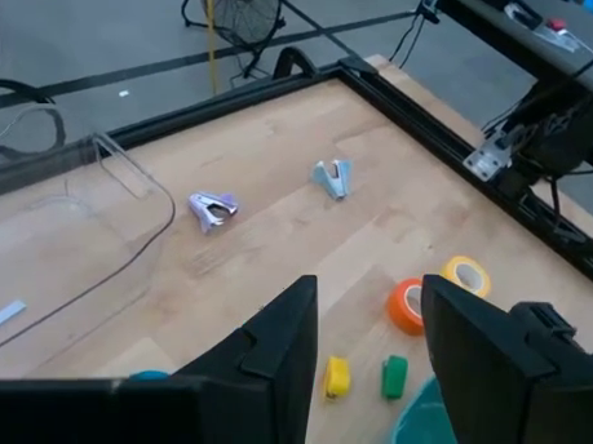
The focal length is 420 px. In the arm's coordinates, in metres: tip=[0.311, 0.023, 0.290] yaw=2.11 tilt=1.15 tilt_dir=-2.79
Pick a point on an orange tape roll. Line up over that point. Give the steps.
Orange tape roll: pixel (407, 305)
Spot straight below the gripper: below the image
Error right in the image ~ 0.189 m
Error up in the image ~ 0.186 m
Image right, in the arm's axes = (cos(yaw), sin(yaw)) = (cos(2.11), sin(2.11)) = (-0.513, 0.858)
Image up, in the arm's axes = (-sin(yaw), cos(yaw)) = (-0.858, -0.513)
Move = error right * image right + error up * image up = 0.189 * (-0.513, 0.858) + 0.186 * (-0.858, -0.513) = (-0.257, 0.067) m
Goal = tip + move = (0.311, 0.023) + (-0.257, 0.067) = (0.054, 0.090) m
Length of the move = sqrt((-0.257)**2 + 0.067**2) = 0.266 m
Lined up to begin with (within 0.02 m)? 0.266 >= 0.02, so no
